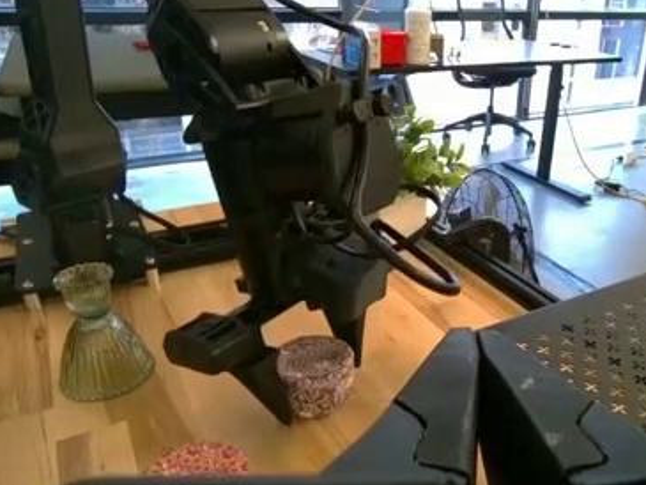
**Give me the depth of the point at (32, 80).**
around 1.8 feet

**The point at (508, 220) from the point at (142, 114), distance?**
around 4.3 feet

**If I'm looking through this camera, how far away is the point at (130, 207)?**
around 2.2 feet

